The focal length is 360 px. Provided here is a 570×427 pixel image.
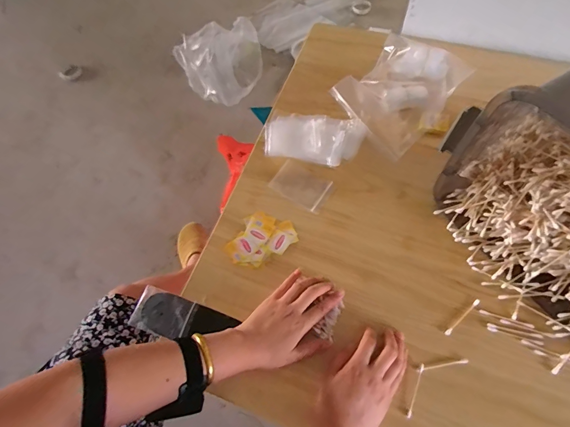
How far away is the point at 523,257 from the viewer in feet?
1.702

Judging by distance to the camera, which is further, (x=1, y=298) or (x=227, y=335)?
(x=1, y=298)

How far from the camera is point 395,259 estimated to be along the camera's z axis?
0.576 meters

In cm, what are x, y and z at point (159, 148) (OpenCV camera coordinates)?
(-45.2, -23.4, 128.2)

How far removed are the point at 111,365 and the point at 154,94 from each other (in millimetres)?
1210

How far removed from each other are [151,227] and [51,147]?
41.8cm

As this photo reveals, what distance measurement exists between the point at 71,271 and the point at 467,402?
3.635 feet

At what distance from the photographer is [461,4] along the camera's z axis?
2.415 ft

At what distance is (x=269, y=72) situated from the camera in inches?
54.37

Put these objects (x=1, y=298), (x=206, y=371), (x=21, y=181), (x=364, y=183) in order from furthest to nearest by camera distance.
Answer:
(x=21, y=181) > (x=1, y=298) > (x=364, y=183) > (x=206, y=371)

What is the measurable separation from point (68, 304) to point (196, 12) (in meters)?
1.198

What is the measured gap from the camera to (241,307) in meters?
0.564

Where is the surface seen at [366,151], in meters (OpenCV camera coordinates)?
(0.146, -0.112, 0.640)

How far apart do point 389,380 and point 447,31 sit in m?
0.720

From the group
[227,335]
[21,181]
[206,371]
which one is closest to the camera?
[206,371]

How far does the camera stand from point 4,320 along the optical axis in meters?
1.030

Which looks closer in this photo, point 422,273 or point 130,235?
point 422,273

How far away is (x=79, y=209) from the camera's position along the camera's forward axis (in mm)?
1204

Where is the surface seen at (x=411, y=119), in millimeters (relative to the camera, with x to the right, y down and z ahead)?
(236, -175, 665)

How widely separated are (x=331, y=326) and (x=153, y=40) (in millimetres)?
1349

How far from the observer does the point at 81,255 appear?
1144 millimetres

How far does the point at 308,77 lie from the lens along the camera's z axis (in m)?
0.734

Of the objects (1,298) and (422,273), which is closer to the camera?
(422,273)
